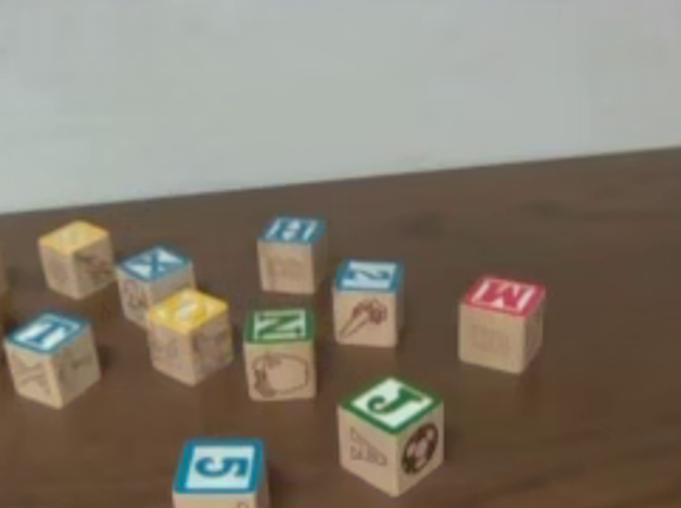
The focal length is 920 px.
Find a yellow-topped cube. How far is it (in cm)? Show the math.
Pixel: (187, 320)
Endpoints: (184, 293), (196, 382)
Span in the image = √((196 - 184)² + (382 - 293)²) = 90 px
True span ≈ 4.3 cm
Distance = focal length · true span / span in the image = 920 · 4.3 / 90 = 44.0 cm
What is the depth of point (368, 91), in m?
0.585
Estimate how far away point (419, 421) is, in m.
0.341
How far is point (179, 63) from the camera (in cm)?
57.6
